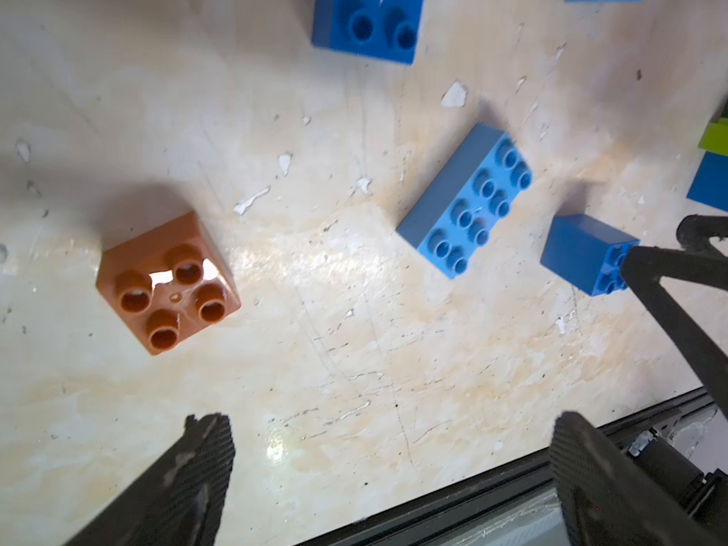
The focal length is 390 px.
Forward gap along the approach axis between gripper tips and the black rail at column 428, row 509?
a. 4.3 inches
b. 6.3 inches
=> a
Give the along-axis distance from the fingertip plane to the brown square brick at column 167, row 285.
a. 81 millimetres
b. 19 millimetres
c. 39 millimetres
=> c
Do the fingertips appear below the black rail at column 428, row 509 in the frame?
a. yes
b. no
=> b
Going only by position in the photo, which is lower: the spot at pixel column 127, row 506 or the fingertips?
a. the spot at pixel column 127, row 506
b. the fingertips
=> a
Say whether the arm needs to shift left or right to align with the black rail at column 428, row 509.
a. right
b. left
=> a
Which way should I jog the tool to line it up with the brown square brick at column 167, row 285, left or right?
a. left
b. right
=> a
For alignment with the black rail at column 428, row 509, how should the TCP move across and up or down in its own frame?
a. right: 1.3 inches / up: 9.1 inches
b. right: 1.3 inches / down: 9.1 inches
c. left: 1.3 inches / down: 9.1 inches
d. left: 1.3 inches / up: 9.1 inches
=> b
